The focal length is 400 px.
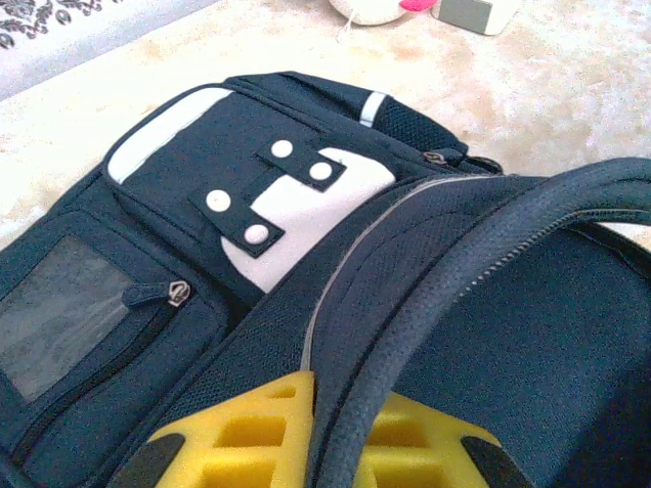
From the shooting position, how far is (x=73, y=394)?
22.3cm

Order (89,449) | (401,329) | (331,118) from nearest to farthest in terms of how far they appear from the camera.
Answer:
(401,329), (89,449), (331,118)

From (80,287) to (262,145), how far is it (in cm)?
15.2

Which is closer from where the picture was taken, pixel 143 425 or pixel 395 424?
pixel 395 424

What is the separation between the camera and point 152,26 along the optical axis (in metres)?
0.47

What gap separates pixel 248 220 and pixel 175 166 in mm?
80

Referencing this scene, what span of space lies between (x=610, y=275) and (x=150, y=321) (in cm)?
24.1

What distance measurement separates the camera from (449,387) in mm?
157

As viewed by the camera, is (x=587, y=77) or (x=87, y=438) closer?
(x=87, y=438)

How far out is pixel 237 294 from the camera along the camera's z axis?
0.781 feet

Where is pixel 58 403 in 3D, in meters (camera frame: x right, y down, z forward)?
(-0.150, 0.090, 0.221)

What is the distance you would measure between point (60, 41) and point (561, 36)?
549 mm

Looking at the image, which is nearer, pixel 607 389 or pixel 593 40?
pixel 607 389

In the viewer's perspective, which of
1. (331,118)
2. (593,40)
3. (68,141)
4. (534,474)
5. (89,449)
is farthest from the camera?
(593,40)

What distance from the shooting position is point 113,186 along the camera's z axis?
0.927 ft

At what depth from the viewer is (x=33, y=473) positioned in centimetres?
20.3

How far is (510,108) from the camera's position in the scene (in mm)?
402

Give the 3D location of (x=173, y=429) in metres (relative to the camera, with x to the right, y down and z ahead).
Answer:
(-0.025, 0.031, 0.065)

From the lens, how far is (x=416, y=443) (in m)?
0.07

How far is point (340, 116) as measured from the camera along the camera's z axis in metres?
0.30

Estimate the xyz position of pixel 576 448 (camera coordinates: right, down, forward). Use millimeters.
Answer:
(93, 76, 149)

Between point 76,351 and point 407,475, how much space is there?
24.1cm

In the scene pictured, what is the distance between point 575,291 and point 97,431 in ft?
0.81
